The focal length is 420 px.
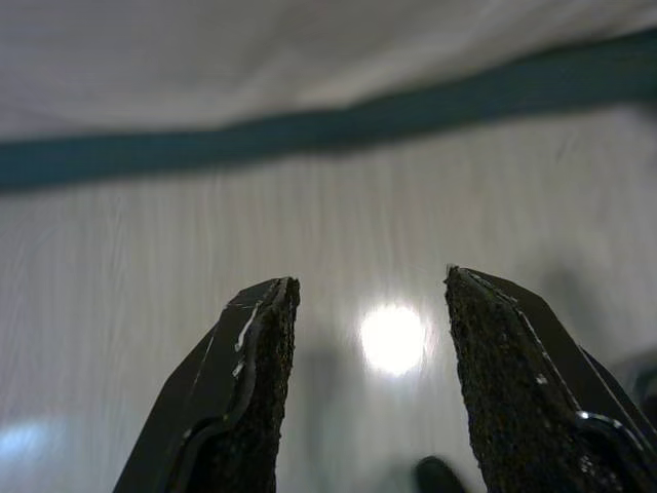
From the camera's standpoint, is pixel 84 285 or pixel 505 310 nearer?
pixel 505 310

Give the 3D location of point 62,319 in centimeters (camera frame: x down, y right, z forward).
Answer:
(11.7, -43.1, 67.4)

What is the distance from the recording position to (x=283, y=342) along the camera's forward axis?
0.303 ft

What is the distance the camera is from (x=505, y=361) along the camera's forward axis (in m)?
0.07

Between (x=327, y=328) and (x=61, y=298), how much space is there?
44.0 centimetres

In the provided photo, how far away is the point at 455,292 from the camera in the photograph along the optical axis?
10.5 centimetres

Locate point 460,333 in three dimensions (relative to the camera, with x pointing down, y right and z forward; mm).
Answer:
(21, 32, 101)

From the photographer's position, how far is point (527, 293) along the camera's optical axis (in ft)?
0.27

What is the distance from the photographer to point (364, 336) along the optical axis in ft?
2.01

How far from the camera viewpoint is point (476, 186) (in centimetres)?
63.8

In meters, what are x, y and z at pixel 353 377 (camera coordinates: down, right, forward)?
(0.190, 0.037, 0.611)

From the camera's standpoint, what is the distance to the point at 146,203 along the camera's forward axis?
0.68m

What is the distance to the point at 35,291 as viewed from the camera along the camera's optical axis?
68.7cm

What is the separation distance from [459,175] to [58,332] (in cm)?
68.5

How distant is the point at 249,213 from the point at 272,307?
1.934 ft

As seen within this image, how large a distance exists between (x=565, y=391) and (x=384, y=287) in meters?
0.57

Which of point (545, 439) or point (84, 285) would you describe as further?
point (84, 285)

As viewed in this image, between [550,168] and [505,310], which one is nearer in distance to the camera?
[505,310]

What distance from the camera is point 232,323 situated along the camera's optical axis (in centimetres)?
7.9

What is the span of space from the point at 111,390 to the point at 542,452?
0.72 meters
